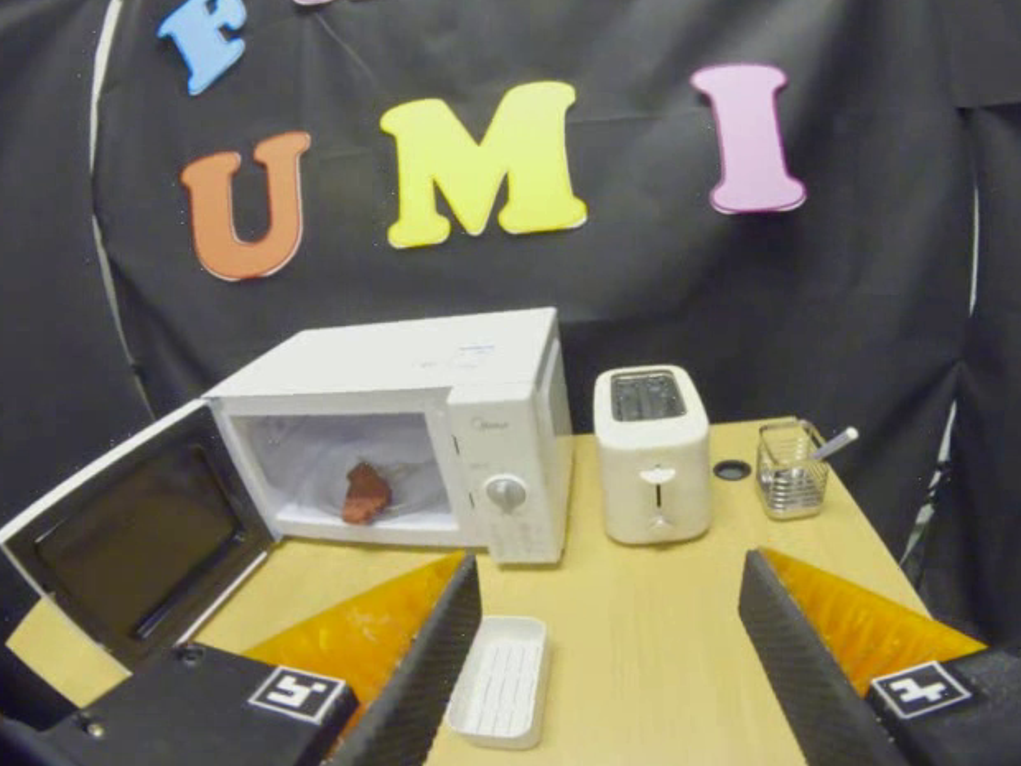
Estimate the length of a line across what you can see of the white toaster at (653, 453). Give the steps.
True size ~ 11.4 cm
Endpoints: (600, 459), (708, 448)
Size in the image = sqrt((708 - 600)**2 + (459 - 448)**2) = 109 px
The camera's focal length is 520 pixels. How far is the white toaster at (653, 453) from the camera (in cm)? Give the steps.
Distance from the camera = focal length * true size / size in the image = 520 * 11.4 / 109 = 54.4 cm
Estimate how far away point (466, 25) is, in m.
0.743
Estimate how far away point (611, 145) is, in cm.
81.4
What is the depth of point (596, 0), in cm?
72.2
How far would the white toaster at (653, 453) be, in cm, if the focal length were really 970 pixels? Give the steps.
Distance from the camera = focal length * true size / size in the image = 970 * 11.4 / 109 = 101.4 cm
